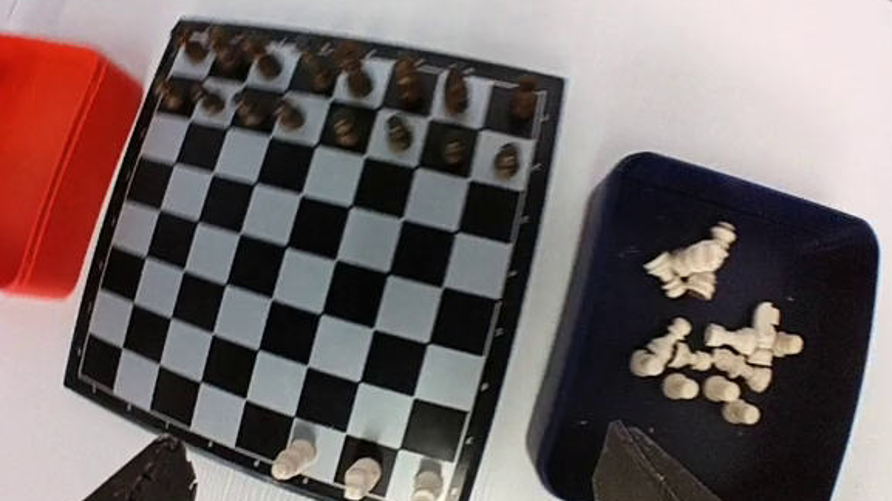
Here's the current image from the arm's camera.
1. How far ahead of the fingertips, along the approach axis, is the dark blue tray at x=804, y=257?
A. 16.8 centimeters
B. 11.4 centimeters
A
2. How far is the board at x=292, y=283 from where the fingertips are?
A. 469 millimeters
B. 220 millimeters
B
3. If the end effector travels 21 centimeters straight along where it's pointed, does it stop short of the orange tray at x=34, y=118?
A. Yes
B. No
A
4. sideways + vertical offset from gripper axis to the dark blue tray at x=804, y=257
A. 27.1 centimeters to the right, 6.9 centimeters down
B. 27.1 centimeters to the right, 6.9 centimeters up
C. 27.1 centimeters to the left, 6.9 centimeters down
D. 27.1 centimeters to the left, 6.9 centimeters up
A
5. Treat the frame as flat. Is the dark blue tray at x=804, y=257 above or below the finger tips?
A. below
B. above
B
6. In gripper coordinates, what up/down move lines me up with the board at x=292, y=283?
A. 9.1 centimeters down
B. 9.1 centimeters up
A
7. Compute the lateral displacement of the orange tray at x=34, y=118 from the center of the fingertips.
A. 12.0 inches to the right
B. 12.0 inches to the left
B
